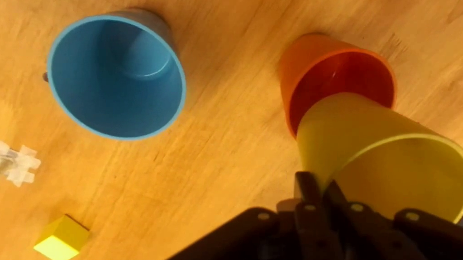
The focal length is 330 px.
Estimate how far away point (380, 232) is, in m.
0.104
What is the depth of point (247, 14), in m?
0.263
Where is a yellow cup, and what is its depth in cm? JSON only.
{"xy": [398, 167], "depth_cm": 20.2}
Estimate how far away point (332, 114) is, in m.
0.186
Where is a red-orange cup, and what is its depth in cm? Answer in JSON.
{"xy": [328, 68], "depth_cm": 28.8}
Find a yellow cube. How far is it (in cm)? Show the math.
Pixel: (62, 240)
Opposite edges: (45, 228), (79, 250)
Size in the image = sqrt((79 - 45)^2 + (250 - 228)^2) = 40 px
Actual size ≈ 4.3 cm
Distance = focal length * actual size / size in the image = 330 * 4.3 / 40 = 35.5 cm
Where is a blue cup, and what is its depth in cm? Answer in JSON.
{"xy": [116, 80], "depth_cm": 26.1}
